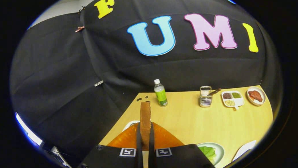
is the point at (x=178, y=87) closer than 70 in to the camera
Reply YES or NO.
YES

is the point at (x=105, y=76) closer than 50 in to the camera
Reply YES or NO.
YES

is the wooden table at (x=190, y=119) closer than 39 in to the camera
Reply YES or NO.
YES

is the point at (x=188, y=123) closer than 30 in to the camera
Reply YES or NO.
YES

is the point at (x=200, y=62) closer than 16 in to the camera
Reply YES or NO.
NO

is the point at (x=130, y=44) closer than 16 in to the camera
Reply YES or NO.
NO

